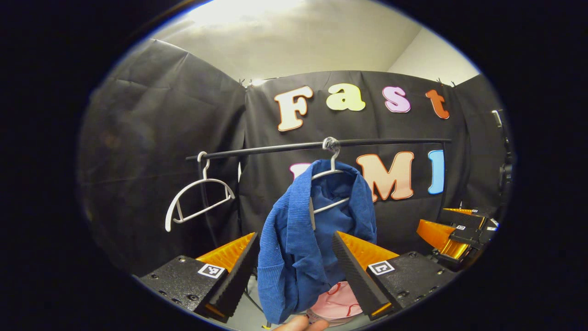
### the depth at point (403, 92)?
roughly 25.1 inches

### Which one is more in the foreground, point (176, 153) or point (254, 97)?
point (176, 153)

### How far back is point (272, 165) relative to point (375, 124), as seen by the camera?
roughly 8.0 inches

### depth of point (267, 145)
roughly 37.5 inches

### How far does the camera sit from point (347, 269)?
roughly 3.3 inches

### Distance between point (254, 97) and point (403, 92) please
roughly 42.5 inches

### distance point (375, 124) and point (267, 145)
roughly 27.4 inches

